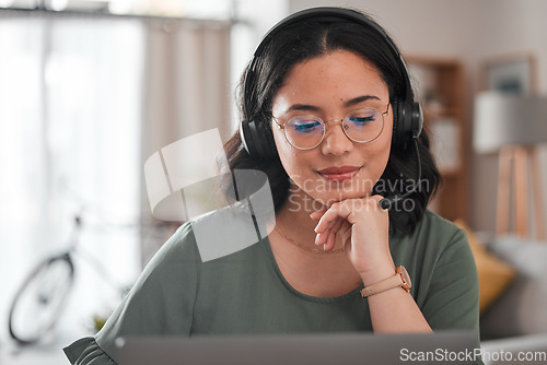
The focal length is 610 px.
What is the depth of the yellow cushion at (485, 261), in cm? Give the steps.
Edges: (457, 219), (484, 311)
True size ≈ 34.2 cm
Size in pixels = √((484 − 457)² + (311 − 219)²) = 96 px
Depth = focal length × true size / size in pixels = 610 × 34.2 / 96 = 217.3 cm
